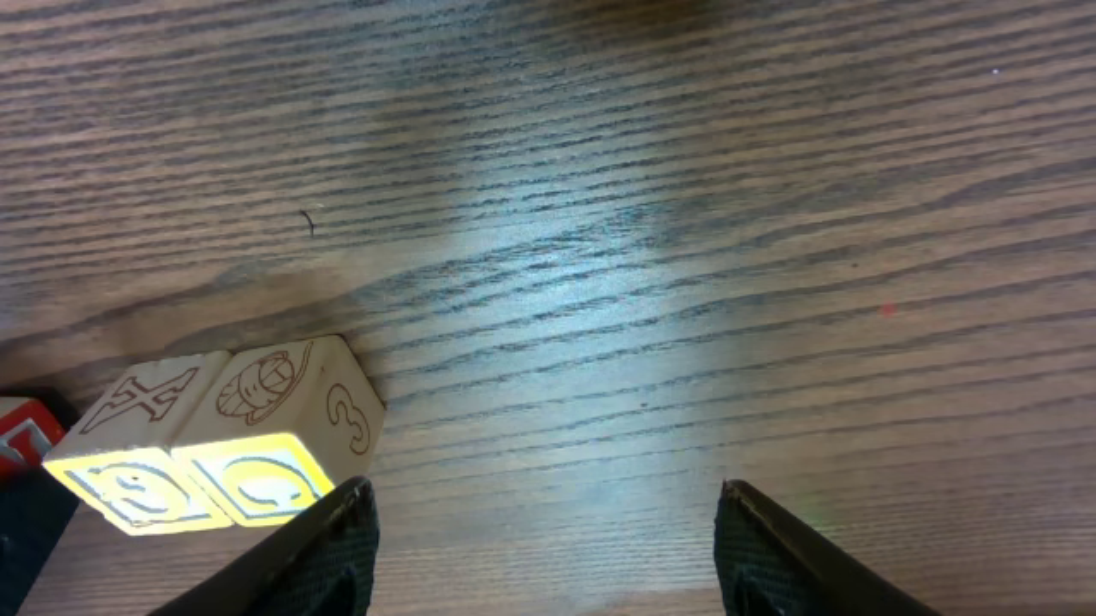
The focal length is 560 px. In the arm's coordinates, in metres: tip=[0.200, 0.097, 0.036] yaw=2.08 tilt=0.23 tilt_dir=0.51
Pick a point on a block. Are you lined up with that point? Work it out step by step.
Block: pixel (279, 435)
Going straight down, the gripper lands at: (544, 333)
Offset right in the image ≈ -0.052 m
Offset up in the image ≈ -0.003 m
Image right, in the arm's axes = (cos(yaw), sin(yaw)) = (cos(2.08), sin(2.08)) = (-0.487, 0.873)
Image up, in the arm's axes = (-sin(yaw), cos(yaw)) = (-0.873, -0.487)
Move = offset right · image right + offset up · image up = -0.052 · (-0.487, 0.873) + (-0.003) · (-0.873, -0.487) = (0.028, -0.044) m
New position = tip + move = (0.200, 0.097) + (0.028, -0.044) = (0.228, 0.053) m
Length of the move = √(0.028² + (-0.044)²) = 0.052 m
Lined up (within 0.02 m)? 0.052 ≥ 0.02, so no
